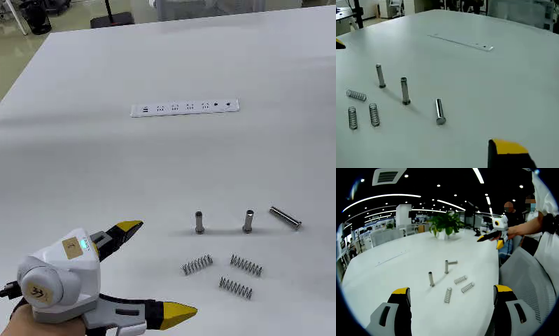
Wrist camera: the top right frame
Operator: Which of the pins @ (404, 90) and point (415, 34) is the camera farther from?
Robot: Point (415, 34)
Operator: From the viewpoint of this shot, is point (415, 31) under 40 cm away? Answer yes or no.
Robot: No
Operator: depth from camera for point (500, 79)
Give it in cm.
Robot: Approx. 40.8 cm
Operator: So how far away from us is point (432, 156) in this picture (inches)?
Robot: Approx. 9.0 in
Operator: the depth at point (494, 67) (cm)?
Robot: Approx. 46.0 cm
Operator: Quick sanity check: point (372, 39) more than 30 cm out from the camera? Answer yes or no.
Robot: Yes
